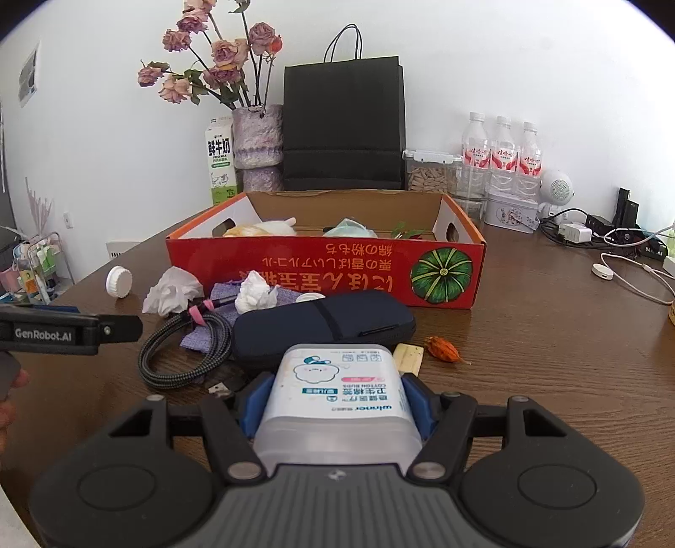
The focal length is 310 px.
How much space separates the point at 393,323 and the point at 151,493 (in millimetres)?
207

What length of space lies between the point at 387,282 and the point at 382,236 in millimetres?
208

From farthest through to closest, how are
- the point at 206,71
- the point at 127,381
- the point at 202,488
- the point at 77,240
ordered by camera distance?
the point at 77,240 > the point at 206,71 > the point at 127,381 > the point at 202,488

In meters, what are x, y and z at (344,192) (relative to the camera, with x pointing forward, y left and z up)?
(0.469, -0.008, 0.176)

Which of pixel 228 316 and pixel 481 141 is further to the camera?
pixel 481 141

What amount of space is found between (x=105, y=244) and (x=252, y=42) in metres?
1.138

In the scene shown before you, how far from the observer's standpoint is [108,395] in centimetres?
20.2

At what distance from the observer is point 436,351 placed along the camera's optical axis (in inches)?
9.29

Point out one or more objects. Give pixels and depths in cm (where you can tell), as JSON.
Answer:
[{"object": "red carton", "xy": [325, 269], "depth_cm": 29.3}, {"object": "bench", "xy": [549, 358], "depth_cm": 22.7}, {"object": "navy case", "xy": [323, 327], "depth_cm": 22.3}, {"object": "braided cable", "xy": [186, 354]}, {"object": "cotton bud box", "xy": [338, 392], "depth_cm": 10.7}, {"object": "tan block", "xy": [409, 358], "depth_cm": 22.3}]

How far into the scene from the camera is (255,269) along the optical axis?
0.302 meters

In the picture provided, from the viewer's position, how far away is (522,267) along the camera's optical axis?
38.4cm

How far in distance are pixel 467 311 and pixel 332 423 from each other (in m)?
0.243

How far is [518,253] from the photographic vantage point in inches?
16.84

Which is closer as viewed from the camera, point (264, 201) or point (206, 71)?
point (264, 201)

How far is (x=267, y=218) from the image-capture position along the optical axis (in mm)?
508

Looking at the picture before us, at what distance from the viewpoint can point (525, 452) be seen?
0.056 meters

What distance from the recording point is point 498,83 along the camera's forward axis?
494 mm

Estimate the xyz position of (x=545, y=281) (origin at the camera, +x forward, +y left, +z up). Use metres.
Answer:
(0.349, -0.272, 0.030)
